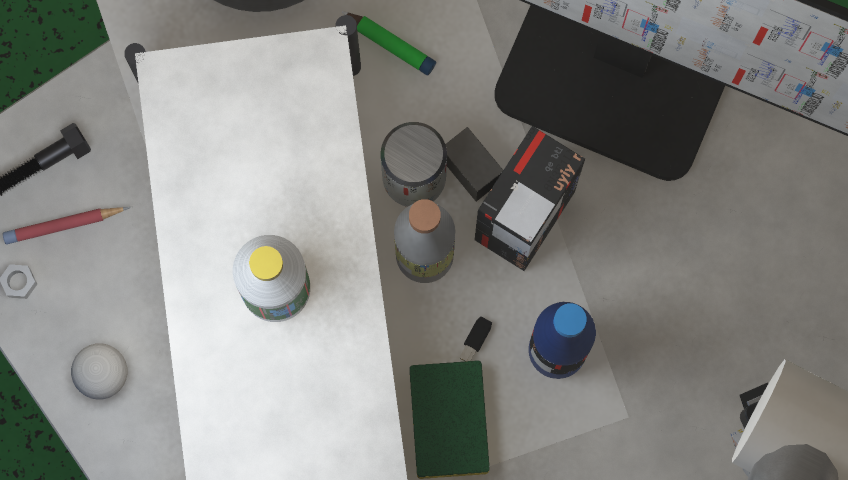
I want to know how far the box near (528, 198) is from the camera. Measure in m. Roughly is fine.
Roughly 2.4 m from the viewpoint.
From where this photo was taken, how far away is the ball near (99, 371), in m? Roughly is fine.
2.5 m from the camera.
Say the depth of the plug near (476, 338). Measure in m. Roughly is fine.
It's roughly 2.6 m from the lens.
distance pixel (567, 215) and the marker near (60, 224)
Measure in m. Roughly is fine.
0.5 m
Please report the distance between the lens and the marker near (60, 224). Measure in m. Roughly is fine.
It's 2.6 m away.
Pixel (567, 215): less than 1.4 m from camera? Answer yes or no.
No.
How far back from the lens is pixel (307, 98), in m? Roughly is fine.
Its depth is about 2.4 m.
